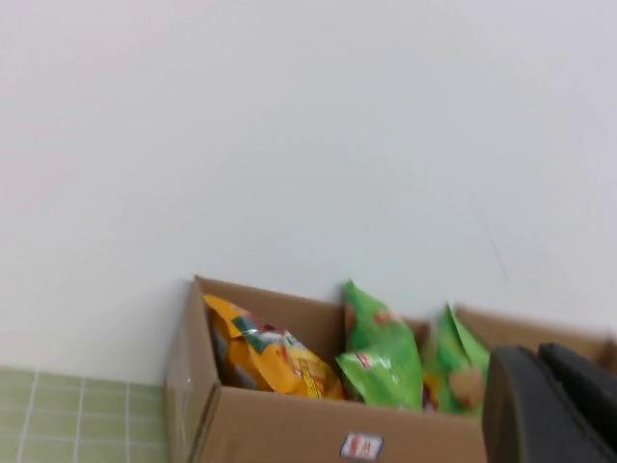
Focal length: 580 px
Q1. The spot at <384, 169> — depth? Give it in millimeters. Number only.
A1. 624

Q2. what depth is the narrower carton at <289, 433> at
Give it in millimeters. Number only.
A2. 482

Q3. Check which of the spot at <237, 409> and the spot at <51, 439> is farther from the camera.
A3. spot at <51, 439>

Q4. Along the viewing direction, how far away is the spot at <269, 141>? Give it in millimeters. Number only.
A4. 585

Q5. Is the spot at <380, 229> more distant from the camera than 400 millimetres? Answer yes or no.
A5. yes

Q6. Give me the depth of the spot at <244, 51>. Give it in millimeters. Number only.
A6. 548

